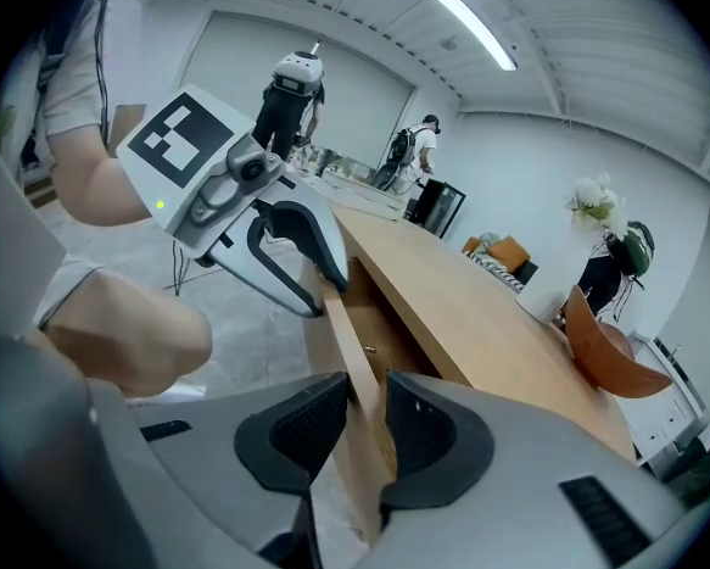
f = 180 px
Relative to the panel at (355, 340), how far back does the point at (449, 196) sit? (Unit: centimetres) No need to be exact. Number only.
217

Depth of the point at (475, 160) minus depth of the point at (460, 338)? (Unit: centimetres) No need to be exact. Number only.
211

Which is farther out, the point at (440, 328) or the point at (503, 329)?
point at (503, 329)

So how far away from us is the point at (424, 332) in this picture? (Unit: centimetres) No need to be exact. Number only.
13

